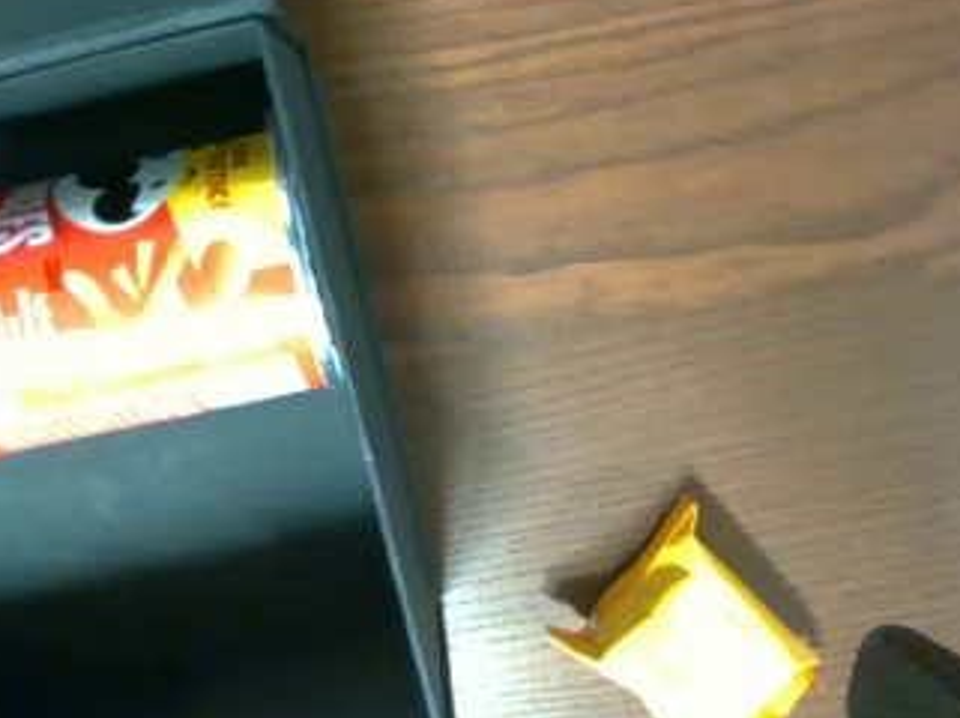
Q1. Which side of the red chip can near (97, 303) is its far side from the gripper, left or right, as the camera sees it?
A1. left

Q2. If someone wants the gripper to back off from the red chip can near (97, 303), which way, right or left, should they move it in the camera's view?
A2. right

